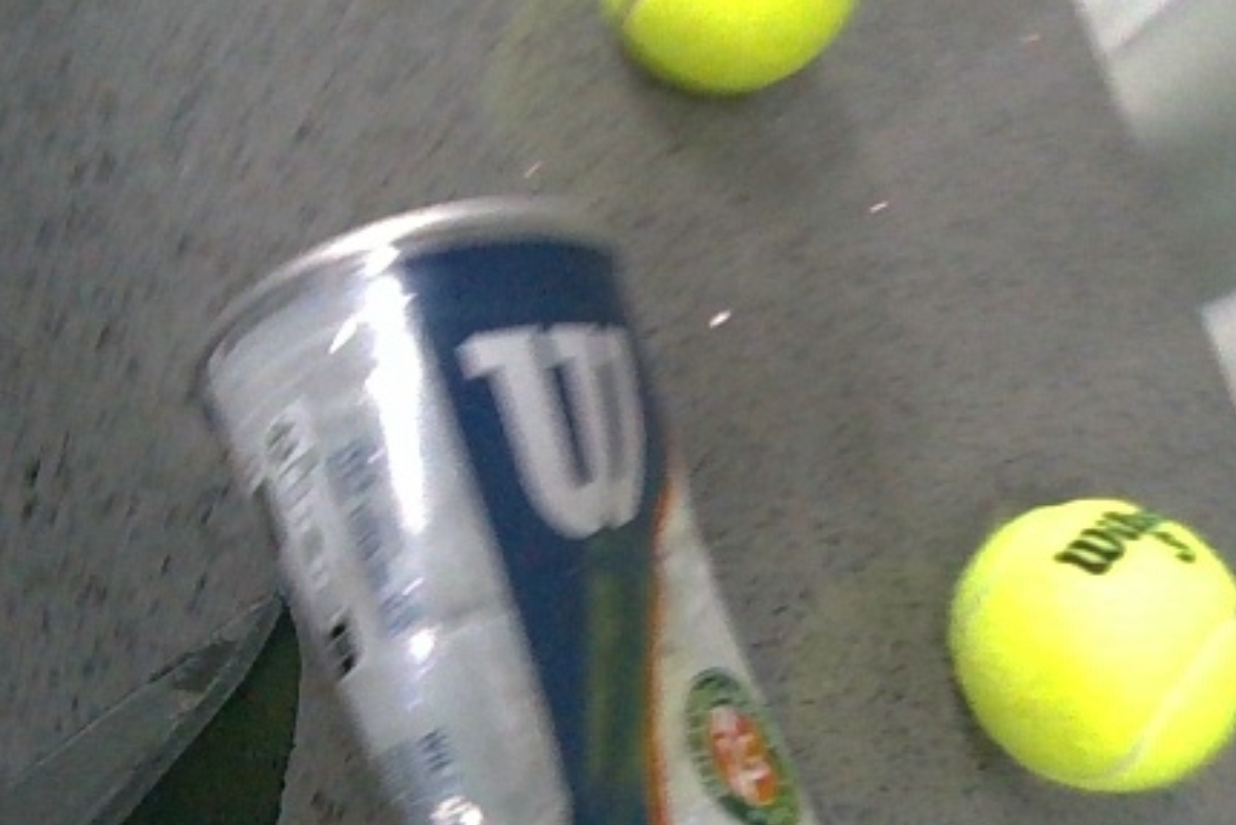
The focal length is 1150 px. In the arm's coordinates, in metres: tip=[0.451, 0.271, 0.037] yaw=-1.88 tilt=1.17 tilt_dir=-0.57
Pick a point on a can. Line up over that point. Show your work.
Can: pixel (426, 395)
Going straight down, the gripper lands at: (475, 775)
Error right in the picture ~ -0.018 m
Error up in the picture ~ 0.043 m
Picture right, in the arm's axes = (cos(yaw), sin(yaw)) = (cos(-1.88), sin(-1.88)) = (-0.304, -0.953)
Picture up, in the arm's axes = (-sin(yaw), cos(yaw)) = (0.953, -0.304)
Move = error right * picture right + error up * picture up = -0.018 * (-0.304, -0.953) + 0.043 * (0.953, -0.304) = (0.046, 0.004) m
New position = tip + move = (0.451, 0.271) + (0.046, 0.004) = (0.497, 0.275) m
Length of the move = sqrt(0.046**2 + 0.004**2) = 0.046 m
Lined up already (within 0.02 m)? 0.046 >= 0.02, so no
